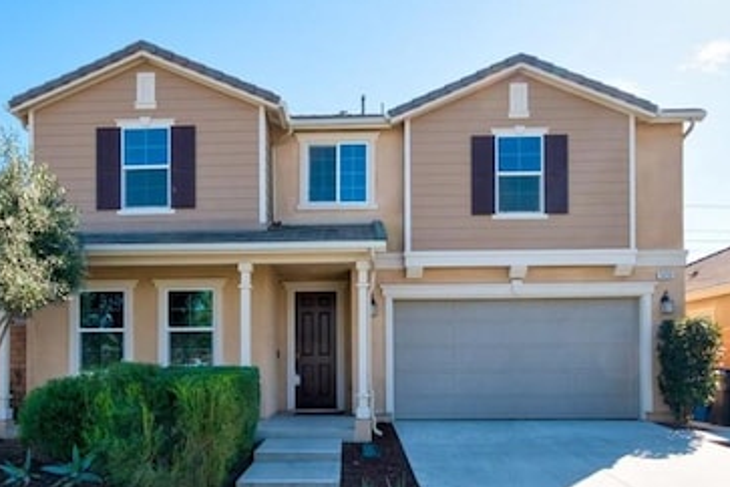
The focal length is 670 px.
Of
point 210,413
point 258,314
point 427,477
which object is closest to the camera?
point 210,413

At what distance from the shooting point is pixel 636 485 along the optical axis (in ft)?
26.9

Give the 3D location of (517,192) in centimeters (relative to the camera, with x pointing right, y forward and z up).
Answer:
(283, 1284, 96)

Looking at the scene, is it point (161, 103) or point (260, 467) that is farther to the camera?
point (161, 103)

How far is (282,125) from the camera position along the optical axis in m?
12.6

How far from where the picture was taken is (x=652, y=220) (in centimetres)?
1305

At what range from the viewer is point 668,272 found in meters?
12.9

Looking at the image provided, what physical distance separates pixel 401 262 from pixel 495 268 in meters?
1.75

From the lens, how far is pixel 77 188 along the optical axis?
11.7 meters

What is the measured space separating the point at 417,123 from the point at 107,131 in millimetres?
5690

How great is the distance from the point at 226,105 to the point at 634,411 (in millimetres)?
9321

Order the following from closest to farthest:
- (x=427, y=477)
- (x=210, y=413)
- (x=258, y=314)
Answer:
1. (x=210, y=413)
2. (x=427, y=477)
3. (x=258, y=314)

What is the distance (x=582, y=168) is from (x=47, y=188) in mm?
9263

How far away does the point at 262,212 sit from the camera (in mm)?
11738

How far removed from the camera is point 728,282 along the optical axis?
17.6 metres

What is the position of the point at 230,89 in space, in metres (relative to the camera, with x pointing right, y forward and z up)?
(-2.39, 11.75, 2.71)

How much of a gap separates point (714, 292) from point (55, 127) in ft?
53.6

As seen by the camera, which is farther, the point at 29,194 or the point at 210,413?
the point at 29,194

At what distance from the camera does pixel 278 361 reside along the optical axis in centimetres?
1218

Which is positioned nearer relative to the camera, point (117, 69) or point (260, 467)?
point (260, 467)

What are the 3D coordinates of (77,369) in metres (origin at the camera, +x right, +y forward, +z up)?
(-5.00, 11.31, -2.18)

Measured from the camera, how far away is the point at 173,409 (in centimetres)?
713

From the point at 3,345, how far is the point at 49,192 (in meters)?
2.95
